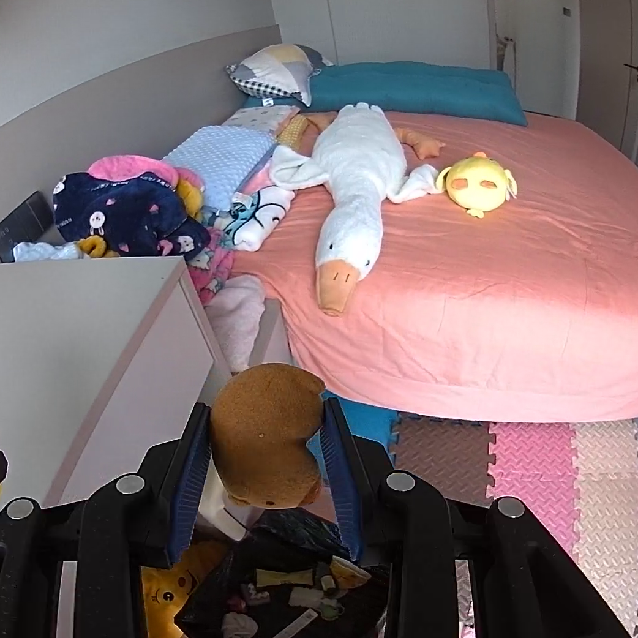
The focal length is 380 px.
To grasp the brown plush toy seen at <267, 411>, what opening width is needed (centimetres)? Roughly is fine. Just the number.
3
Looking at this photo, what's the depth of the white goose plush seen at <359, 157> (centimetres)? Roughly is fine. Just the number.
90
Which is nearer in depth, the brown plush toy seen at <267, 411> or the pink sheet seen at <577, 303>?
brown plush toy
